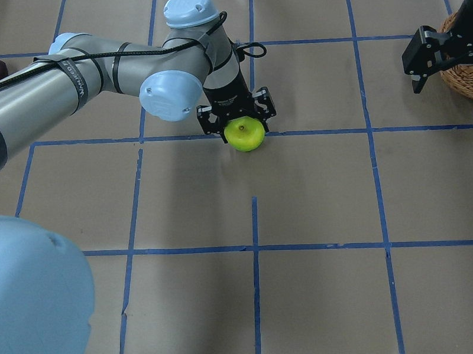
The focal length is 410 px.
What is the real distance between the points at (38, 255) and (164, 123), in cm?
67.9
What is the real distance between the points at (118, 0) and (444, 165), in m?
0.87
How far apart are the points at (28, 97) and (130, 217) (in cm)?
43.4
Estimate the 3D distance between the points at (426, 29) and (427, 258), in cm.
46.9
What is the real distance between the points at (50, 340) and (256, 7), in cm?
91.3
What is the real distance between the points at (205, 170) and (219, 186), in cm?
4.9
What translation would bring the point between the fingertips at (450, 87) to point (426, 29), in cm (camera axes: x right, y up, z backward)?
-6.8, 5.6, 8.2
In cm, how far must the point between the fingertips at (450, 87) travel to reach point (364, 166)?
31.0
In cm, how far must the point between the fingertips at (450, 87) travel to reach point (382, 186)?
31.5
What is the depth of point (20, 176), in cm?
87.2
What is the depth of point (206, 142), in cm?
88.0
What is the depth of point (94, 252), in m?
0.80
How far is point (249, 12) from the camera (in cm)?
102.7
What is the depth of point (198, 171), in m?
0.86
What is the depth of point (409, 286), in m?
0.74
